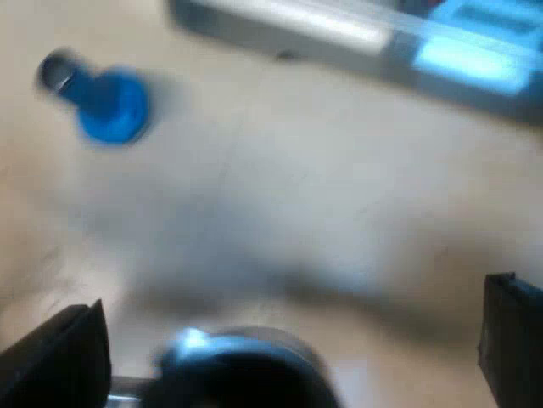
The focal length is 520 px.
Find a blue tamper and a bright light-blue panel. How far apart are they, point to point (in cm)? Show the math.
Blue tamper: at (106, 102), depth ≈ 31.6 cm
Bright light-blue panel: at (467, 55), depth ≈ 25.7 cm
Offset in the image plane ≈ 19.7 cm
Depth offset = 31.6 - 25.7 = 5.9 cm
Total distance = √(offset in the image plane² + depth offset²) = √(19.7² + 5.9²) = 20.6 cm
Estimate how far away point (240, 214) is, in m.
0.328
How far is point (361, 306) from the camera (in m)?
0.307
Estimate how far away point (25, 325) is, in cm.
34.8
